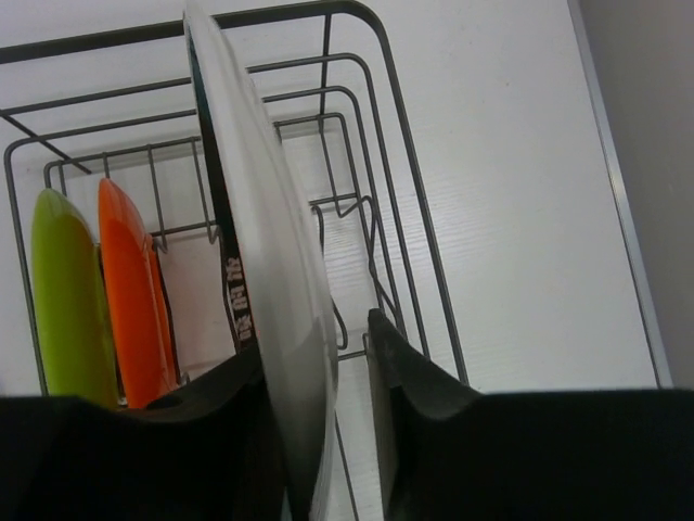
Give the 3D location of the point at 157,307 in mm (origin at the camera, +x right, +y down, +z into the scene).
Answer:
(-87, 20, 194)

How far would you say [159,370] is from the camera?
0.184 m

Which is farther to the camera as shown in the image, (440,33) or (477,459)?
(440,33)

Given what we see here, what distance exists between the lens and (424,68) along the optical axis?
337 millimetres

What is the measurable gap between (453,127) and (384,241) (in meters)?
0.112

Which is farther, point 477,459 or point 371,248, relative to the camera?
point 371,248

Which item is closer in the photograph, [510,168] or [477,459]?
[477,459]

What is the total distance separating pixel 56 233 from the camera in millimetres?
187

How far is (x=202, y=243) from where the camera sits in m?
0.313

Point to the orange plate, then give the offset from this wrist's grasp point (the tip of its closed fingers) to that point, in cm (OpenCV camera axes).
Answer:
(133,293), offset (-8.3, -0.7, 2.5)

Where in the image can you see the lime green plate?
[72, 293]

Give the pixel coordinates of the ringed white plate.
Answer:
[266, 239]

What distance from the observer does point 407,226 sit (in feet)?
1.072

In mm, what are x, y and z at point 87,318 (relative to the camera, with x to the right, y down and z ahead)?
(-113, 24, 184)

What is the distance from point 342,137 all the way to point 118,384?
0.225 m

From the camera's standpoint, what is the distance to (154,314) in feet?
0.613

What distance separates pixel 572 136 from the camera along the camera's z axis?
341 mm

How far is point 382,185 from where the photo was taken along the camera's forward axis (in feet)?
1.073

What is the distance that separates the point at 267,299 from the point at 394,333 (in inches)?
1.69

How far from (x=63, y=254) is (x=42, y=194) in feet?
0.138
